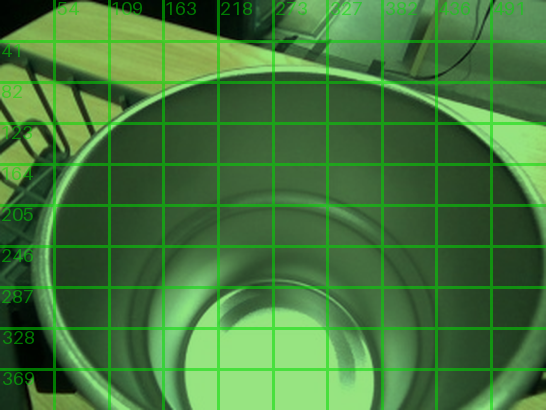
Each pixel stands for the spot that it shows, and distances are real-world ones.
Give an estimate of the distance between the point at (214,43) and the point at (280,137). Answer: roughly 0.31m
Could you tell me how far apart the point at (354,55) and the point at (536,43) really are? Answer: Just about 0.78m.
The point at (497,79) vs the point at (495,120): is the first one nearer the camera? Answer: no
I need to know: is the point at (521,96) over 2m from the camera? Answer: no
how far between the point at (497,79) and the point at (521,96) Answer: Looks like 0.12m.
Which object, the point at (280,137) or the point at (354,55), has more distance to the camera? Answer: The point at (354,55) is further.
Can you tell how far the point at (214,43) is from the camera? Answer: Approximately 0.35m.
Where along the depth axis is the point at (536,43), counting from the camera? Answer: It's roughly 1.67m from the lens.
